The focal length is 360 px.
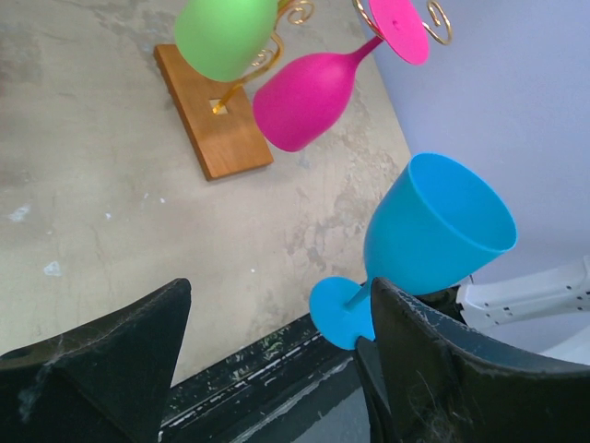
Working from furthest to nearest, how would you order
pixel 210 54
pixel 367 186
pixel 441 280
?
pixel 367 186
pixel 210 54
pixel 441 280

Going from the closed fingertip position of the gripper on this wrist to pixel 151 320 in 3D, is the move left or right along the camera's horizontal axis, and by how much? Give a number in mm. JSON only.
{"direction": "left", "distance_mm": 35}

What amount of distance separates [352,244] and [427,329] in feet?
1.974

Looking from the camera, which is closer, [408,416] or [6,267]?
[408,416]

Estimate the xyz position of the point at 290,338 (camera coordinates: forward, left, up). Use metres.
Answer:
(0.557, 0.014, -0.176)

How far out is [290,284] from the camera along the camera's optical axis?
580mm

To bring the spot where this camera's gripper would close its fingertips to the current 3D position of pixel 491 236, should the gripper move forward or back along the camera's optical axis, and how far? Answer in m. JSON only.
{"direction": "forward", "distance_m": 0.094}

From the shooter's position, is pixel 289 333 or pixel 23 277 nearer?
pixel 23 277

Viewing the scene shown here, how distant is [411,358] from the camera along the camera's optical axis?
0.094m

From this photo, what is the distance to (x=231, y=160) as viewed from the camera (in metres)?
0.546

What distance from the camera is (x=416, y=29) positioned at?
0.304 metres

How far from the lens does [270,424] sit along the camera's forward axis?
494 mm

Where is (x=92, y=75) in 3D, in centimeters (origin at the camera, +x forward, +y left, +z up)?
(47.2, 27.5, 19.9)

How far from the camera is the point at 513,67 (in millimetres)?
710

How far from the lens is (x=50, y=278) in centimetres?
39.2

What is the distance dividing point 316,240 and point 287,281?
10.0 centimetres

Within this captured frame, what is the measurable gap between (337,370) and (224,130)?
1.389 feet

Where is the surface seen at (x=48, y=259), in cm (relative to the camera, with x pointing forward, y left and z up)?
(39.5, 28.0, -3.9)

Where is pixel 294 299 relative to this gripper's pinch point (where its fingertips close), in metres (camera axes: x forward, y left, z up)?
(0.431, 0.000, -0.096)

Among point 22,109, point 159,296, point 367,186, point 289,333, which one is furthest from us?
point 367,186

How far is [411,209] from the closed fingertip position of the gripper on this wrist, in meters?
0.109

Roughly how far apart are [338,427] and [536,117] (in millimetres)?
685

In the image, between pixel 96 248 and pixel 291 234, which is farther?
pixel 291 234

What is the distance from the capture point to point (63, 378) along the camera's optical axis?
65mm

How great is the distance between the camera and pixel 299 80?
1.107 ft

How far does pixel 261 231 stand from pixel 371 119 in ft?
1.376

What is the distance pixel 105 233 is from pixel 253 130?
27.2 cm
